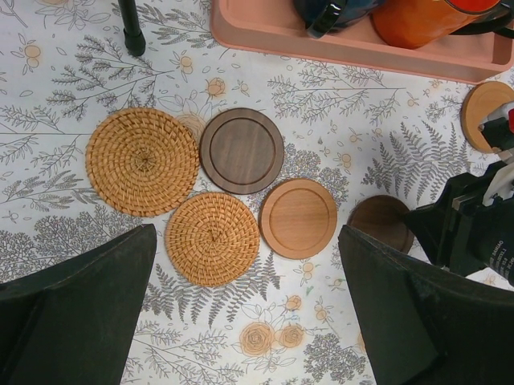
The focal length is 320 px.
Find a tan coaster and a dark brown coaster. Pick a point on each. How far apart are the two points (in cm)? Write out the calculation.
Tan coaster: at (141, 154), depth ≈ 30.8 cm
Dark brown coaster: at (242, 146), depth ≈ 32.8 cm
Offset across the image ≈ 9.9 cm
Depth offset = 32.8 - 30.8 = 2.0 cm
Distance = sqrt(offset across the image^2 + depth offset^2) = sqrt(9.9^2 + 2.0^2) = 10.1 cm
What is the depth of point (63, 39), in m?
0.291
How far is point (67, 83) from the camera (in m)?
0.294
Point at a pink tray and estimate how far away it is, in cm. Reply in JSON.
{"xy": [263, 26], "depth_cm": 29.5}
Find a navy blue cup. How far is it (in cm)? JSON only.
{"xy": [325, 16], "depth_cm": 25.1}
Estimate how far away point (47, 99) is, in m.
0.292
